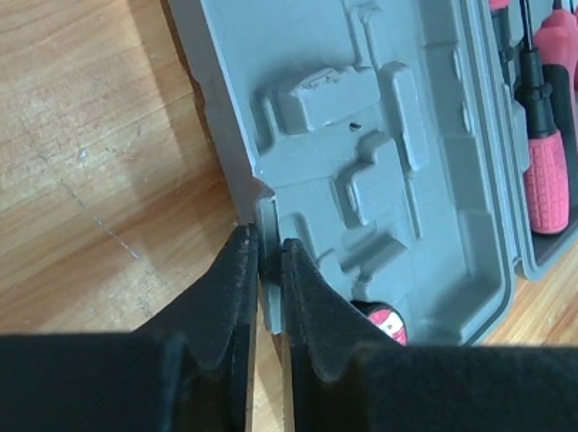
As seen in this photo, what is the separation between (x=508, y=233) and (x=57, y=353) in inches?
9.91

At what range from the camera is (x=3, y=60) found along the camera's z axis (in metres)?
0.133

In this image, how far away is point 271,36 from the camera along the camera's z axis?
179mm

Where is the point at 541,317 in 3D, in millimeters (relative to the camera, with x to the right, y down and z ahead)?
(151, 60, 340)

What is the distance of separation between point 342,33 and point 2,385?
184 millimetres

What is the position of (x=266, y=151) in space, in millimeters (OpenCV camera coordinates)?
(-7, -21, 179)

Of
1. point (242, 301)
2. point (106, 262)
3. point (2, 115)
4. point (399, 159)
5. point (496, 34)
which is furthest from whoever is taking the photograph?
point (496, 34)

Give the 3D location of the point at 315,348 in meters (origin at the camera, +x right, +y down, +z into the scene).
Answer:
(0.003, 0.017, 0.075)

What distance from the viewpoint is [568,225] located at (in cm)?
29.7

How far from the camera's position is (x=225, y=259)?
11.9cm

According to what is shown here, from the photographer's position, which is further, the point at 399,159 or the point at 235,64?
the point at 399,159

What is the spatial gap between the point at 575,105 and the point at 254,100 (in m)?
0.195

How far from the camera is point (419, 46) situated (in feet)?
0.730

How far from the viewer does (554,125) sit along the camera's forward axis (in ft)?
0.897

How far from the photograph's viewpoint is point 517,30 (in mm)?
248

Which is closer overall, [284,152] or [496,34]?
[284,152]

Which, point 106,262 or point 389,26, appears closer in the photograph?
point 106,262

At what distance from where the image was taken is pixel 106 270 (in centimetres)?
15.9

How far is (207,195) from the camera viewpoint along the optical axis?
17.8cm

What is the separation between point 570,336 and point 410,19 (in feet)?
0.842

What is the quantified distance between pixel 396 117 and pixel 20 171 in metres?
0.132

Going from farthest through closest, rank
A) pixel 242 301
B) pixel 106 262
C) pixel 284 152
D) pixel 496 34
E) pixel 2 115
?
pixel 496 34 → pixel 284 152 → pixel 106 262 → pixel 2 115 → pixel 242 301

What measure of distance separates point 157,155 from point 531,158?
0.625ft
